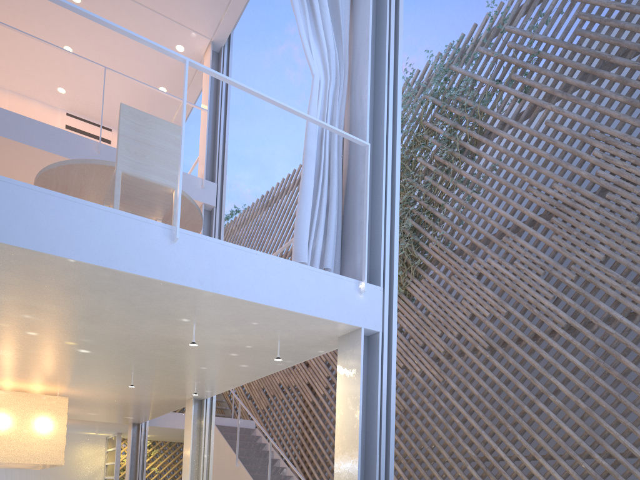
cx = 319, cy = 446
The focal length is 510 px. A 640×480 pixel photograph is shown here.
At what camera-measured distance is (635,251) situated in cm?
279

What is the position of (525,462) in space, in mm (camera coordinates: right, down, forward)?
(1280, 96, 3197)

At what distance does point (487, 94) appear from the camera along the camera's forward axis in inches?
147

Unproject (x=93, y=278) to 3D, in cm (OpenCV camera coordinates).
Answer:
(-63, -47, 144)

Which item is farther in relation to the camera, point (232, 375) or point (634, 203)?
point (634, 203)

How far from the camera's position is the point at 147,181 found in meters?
1.58

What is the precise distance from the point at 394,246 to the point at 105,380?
1820 mm

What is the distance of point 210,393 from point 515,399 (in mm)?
1931

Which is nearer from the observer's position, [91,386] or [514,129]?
[91,386]

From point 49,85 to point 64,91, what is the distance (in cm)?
11

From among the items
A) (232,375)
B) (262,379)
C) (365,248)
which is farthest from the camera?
(262,379)

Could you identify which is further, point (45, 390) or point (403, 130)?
point (403, 130)

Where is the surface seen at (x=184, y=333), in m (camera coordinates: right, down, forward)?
(-0.51, -0.43, 1.94)

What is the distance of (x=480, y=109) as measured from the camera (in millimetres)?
3667

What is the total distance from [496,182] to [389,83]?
3811 millimetres

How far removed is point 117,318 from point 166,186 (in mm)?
465

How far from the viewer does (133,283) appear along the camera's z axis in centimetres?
146

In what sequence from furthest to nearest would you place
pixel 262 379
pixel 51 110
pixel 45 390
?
pixel 262 379 > pixel 51 110 > pixel 45 390

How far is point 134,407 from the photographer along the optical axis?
12.8 ft

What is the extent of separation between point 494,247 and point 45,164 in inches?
156

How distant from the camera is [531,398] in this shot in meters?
3.20

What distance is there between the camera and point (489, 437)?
11.2 feet

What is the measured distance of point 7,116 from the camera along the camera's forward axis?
2.88 meters
